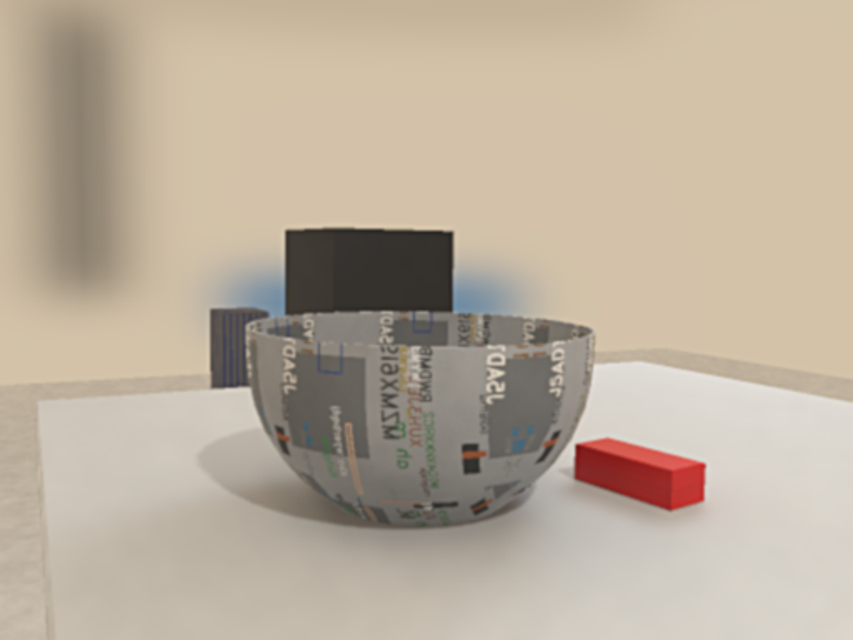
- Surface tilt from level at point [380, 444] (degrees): 70
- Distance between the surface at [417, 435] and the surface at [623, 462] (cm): 14.9
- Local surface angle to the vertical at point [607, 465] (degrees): 0
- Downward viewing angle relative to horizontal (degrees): 5
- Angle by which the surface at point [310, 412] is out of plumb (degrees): 12
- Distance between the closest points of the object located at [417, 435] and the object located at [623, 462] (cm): 2.3
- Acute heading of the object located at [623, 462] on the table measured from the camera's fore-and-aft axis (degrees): 36
